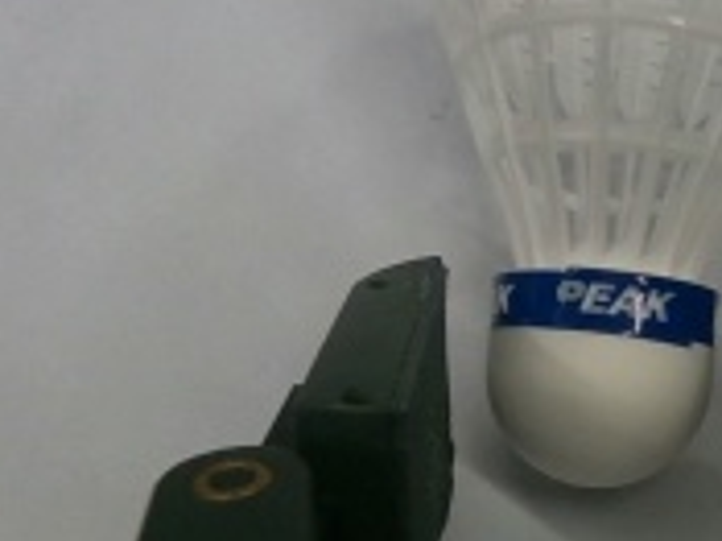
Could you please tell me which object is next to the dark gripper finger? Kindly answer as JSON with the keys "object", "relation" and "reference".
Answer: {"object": "shuttlecock", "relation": "next to", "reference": "gripper finger"}
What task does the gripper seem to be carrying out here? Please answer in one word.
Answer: Grasping
Which is at less depth: the surface at (80, 295) or the surface at (719, 497)?
Answer: surface at (719, 497)
the surface at (51, 171) further than 26 cm from cam
(Y/N)
Answer: N
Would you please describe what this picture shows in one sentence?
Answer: A white plastic shuttlecock with a blue band rests on a pale surface beside a dark gripper finger.
checking depth order, the surface at (2, 332) or the white shuttlecock @ (604, 398) nearer the camera?
Answer: white shuttlecock @ (604, 398)
Can you tell how far the surface at (394, 146) is from the camera, in cm?
Answer: 13.4
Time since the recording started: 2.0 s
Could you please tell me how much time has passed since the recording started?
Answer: 2.0 seconds have passed since the recording started.
